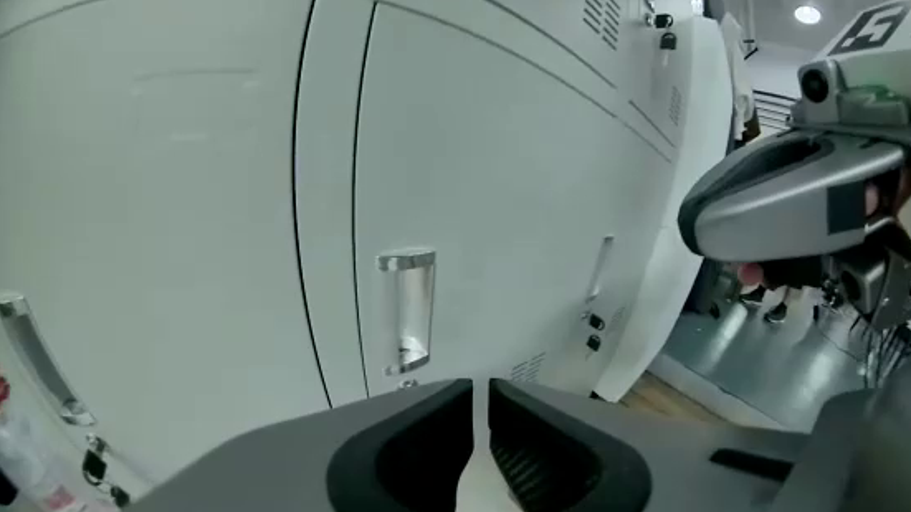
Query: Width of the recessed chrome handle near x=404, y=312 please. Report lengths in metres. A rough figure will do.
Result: 0.04 metres
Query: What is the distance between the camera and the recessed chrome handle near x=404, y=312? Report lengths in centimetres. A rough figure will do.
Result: 19 centimetres
